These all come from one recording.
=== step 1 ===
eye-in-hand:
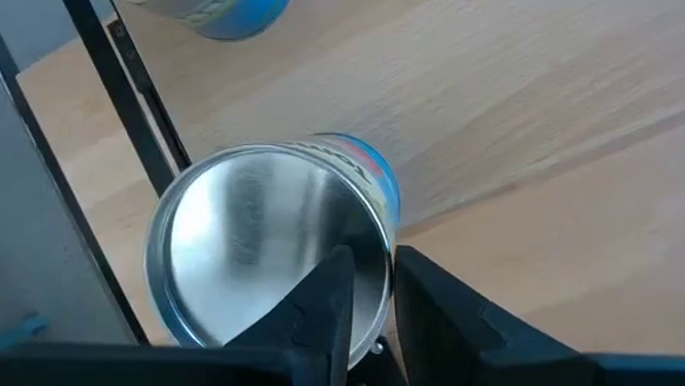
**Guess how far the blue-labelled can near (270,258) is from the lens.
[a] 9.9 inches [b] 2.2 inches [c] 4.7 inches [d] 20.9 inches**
c

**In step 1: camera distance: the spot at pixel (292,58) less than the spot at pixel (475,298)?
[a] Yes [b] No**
b

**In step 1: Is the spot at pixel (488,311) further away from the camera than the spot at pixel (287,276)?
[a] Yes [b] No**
b

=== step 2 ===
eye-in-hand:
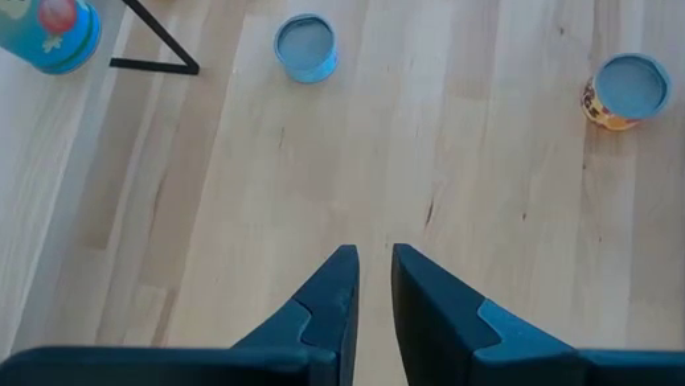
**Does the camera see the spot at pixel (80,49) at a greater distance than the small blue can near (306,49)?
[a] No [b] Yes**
a

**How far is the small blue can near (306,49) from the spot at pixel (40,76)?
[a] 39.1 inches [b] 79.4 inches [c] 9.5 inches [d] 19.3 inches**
c

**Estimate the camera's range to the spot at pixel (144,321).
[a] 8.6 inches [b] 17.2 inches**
b

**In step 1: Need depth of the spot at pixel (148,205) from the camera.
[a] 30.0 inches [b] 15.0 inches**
b

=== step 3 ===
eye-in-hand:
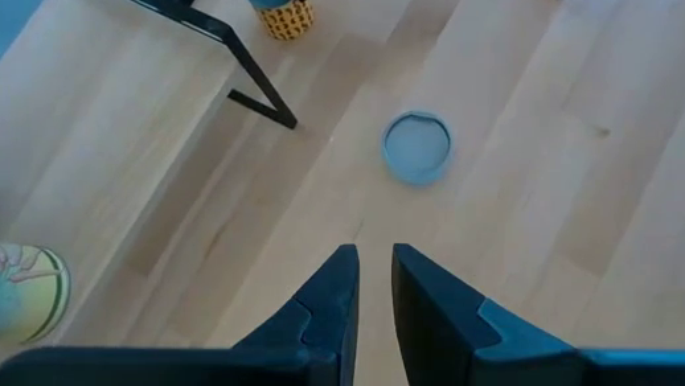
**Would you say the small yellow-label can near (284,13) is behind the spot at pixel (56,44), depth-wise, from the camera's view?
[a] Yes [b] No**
a

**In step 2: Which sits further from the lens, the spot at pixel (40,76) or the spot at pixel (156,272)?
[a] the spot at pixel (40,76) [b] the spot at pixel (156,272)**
b

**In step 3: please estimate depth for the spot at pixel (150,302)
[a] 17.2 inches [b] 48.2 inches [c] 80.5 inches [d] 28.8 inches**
a

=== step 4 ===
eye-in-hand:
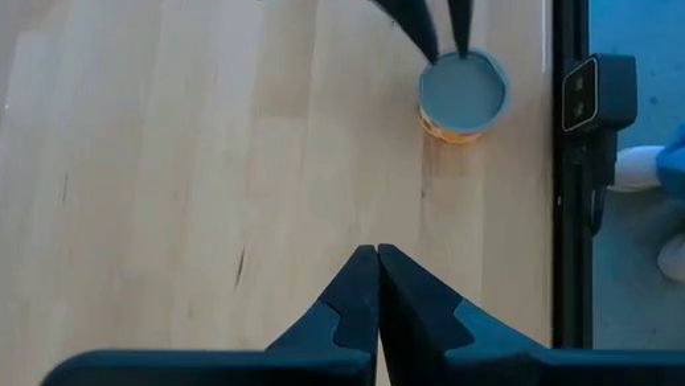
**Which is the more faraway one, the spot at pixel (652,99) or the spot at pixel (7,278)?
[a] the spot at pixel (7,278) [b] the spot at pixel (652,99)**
b

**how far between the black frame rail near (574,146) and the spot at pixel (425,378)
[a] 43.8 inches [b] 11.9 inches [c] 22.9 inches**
b

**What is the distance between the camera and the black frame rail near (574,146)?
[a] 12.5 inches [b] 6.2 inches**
a

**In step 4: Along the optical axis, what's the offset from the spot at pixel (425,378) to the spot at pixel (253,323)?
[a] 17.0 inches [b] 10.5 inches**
b

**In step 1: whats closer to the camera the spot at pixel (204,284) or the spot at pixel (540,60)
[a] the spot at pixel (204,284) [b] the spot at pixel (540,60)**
a

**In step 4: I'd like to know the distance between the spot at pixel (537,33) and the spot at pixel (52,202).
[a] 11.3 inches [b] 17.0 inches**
b

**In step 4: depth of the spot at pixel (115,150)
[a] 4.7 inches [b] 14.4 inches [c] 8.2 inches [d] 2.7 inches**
b

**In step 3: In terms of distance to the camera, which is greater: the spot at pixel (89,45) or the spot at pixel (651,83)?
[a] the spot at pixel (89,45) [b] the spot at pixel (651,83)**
b

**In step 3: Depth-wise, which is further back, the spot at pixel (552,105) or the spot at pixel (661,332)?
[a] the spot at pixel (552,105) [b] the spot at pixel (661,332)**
a

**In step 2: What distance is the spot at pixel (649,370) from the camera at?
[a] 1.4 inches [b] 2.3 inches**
a

